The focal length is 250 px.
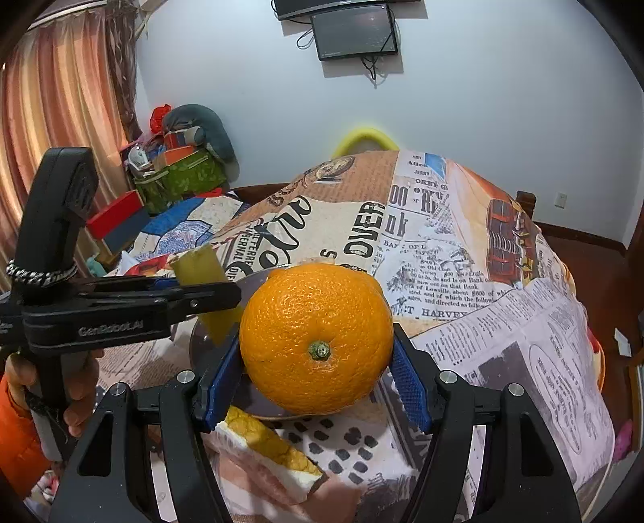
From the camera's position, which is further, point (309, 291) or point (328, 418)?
point (328, 418)

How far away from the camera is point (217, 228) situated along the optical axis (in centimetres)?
85.6

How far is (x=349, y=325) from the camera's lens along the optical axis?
9.2cm

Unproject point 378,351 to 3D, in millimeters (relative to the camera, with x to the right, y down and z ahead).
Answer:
(25, 33, 92)

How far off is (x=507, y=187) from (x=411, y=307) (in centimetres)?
137.0

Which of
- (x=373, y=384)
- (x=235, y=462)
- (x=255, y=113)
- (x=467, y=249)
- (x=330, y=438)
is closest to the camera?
(x=373, y=384)

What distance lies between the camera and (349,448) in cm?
13.7

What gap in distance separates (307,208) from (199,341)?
0.946ft

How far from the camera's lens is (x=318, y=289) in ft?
0.324

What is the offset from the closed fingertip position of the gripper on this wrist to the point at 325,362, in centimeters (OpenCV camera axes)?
(0.3, -0.1, -4.1)

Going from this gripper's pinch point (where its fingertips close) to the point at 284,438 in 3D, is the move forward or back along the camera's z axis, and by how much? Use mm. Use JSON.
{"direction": "forward", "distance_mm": 24}

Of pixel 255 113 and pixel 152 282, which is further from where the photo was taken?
pixel 255 113

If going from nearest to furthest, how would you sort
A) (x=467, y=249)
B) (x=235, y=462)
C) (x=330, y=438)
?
(x=235, y=462)
(x=330, y=438)
(x=467, y=249)

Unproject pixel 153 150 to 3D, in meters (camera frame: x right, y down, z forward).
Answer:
(-1.127, -0.813, 1.330)

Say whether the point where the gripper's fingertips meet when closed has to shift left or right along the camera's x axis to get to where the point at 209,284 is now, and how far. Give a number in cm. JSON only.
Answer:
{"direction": "left", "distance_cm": 6.6}

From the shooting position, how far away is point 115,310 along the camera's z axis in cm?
7.9

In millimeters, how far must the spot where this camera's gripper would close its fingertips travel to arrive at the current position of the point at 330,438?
87

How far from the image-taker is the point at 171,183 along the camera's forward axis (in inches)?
49.95

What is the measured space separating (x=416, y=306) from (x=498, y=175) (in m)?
1.324

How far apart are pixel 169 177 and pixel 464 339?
157.9 cm

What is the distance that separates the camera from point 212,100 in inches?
50.13

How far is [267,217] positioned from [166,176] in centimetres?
119.0

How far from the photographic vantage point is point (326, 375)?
0.286 ft

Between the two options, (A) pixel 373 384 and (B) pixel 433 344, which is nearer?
(A) pixel 373 384

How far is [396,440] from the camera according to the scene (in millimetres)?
136

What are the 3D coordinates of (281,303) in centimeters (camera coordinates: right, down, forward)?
(-1.3, 1.4, 9.6)
